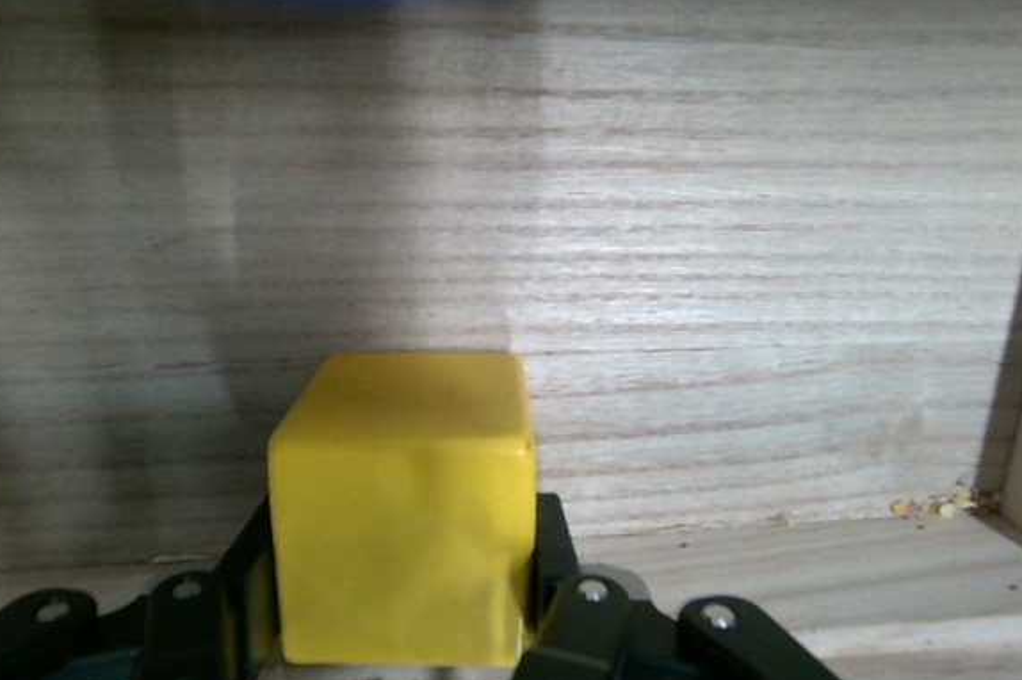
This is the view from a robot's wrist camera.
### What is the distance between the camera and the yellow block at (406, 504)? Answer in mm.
Approximately 124mm.

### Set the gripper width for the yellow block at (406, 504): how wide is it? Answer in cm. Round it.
It measures about 5cm.

